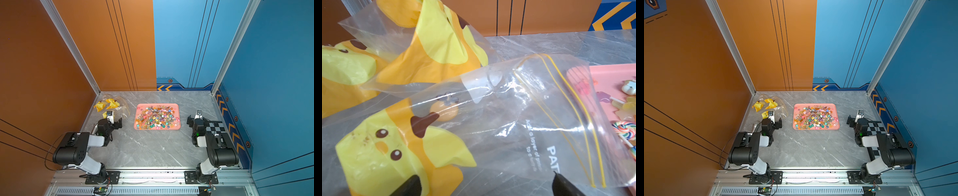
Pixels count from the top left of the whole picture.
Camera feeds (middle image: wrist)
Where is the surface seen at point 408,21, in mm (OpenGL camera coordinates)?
(-61, 62, -126)

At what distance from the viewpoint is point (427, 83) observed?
0.415 feet

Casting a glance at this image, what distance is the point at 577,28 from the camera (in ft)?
1.306

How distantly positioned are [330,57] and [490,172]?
202mm

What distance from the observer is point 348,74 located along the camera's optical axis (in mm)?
158

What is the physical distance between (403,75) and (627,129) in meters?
0.257

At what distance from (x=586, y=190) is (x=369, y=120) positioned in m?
0.207

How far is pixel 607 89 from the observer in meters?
0.217

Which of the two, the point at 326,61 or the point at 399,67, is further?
the point at 326,61

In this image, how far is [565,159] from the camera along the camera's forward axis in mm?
84

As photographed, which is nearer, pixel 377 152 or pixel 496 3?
pixel 377 152

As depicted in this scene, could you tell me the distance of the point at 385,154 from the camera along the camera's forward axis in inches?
3.98

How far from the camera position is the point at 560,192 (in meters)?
0.081

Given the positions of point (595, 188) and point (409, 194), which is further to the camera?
point (595, 188)

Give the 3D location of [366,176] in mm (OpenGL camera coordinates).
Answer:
(-77, -52, -97)

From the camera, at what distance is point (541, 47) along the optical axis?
329 mm

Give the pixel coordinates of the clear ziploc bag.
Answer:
[539, 119]

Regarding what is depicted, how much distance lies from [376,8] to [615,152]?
0.687 ft
